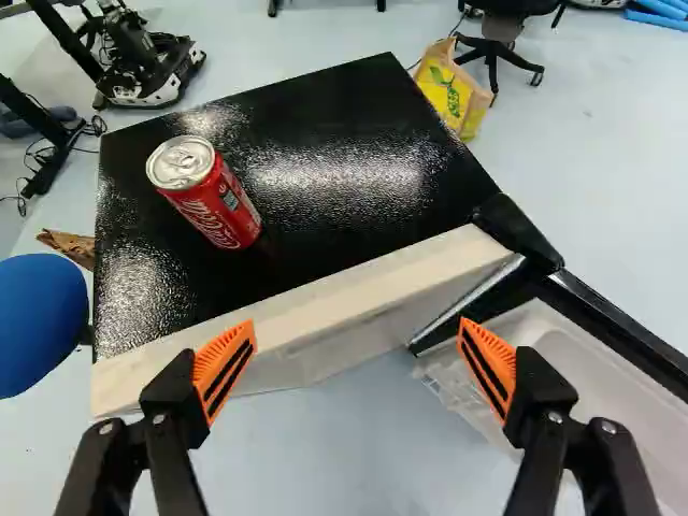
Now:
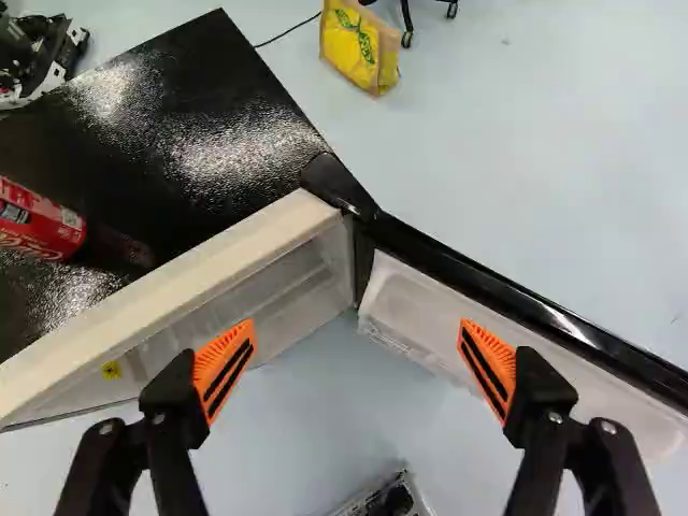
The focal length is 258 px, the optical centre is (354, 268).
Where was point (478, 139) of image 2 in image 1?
[555, 200]
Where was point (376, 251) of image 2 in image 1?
[536, 300]
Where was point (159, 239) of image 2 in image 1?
[329, 248]
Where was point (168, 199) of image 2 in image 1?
[339, 212]
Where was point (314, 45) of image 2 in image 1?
hidden
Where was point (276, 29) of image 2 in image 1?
hidden
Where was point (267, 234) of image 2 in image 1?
[438, 264]
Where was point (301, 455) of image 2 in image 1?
[328, 496]
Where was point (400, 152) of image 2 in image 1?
hidden
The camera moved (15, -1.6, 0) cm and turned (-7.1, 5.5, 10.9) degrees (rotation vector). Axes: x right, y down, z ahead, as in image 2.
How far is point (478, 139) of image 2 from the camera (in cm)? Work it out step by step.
Match in image 1: (555, 200)
Lens distortion: small
Corrected for the turn = (555, 200) rotated by (7.1, -5.5, -10.9) degrees = (508, 136)
Parallax in x = 508 − 478 = 30 px
Pixels from centre = 508 − 354 = 154 px
Depth = (focal length × move right − pixels from centre × move ahead) / parallax = (258 × 15 − 154 × 0) / 30 = (3870 − 0) / 30 = 3870 / 30 = 129.0 cm
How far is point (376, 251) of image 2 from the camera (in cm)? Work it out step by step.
Match in image 1: (536, 300)
Lens distortion: small
Corrected for the turn = (536, 300) rotated by (7.1, -5.5, -10.9) degrees = (501, 237)
Parallax in x = 501 − 376 = 125 px
Pixels from centre = 501 − 354 = 147 px
Depth = (focal length × move right − pixels from centre × move ahead) / parallax = (258 × 15 − 147 × 0) / 125 = (3870 − 0) / 125 = 3870 / 125 = 31.0 cm
